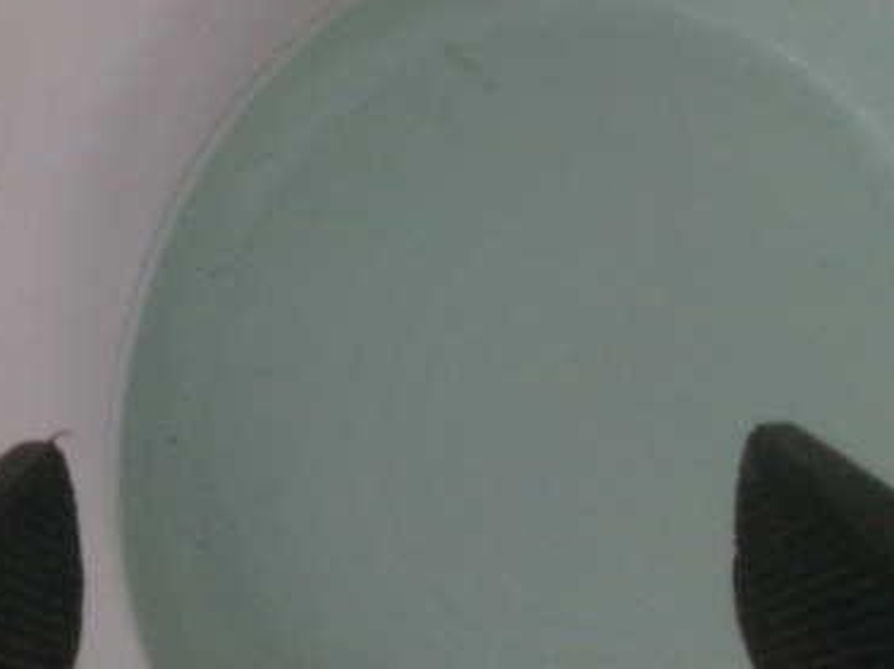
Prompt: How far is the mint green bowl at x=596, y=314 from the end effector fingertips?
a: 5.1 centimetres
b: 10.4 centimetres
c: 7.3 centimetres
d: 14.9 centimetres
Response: b

